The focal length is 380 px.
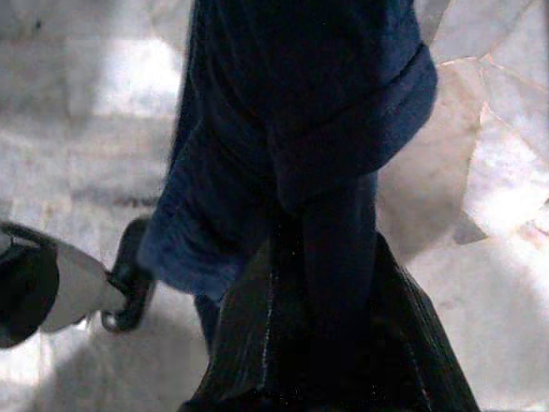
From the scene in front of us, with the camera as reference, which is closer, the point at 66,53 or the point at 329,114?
the point at 329,114

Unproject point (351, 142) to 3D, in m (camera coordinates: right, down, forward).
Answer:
(0.013, -0.011, 0.062)

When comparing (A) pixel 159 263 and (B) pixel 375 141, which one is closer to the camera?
(B) pixel 375 141

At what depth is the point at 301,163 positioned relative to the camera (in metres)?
0.066

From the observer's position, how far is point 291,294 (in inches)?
2.54

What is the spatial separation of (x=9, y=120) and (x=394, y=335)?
833 millimetres

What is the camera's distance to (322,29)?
61 mm

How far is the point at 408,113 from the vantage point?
65 millimetres

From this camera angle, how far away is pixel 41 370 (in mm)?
663

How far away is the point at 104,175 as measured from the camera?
2.238ft

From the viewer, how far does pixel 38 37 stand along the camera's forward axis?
27.86 inches

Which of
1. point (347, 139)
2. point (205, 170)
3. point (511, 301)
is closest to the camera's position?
point (347, 139)

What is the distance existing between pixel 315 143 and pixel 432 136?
26.93 inches

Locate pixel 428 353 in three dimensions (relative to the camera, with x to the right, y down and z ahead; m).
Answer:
(0.025, 0.024, 0.060)

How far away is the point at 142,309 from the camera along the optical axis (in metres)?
0.598

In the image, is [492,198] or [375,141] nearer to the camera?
[375,141]

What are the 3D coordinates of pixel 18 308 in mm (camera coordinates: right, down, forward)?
(-228, 91, 337)

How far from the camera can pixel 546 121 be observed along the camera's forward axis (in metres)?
0.672

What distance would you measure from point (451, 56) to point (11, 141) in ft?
2.722

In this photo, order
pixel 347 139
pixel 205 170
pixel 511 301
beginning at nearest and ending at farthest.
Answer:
pixel 347 139
pixel 205 170
pixel 511 301

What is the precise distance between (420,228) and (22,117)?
756 mm

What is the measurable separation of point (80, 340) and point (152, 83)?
0.478 metres

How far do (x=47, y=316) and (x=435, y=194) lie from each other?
60.6cm
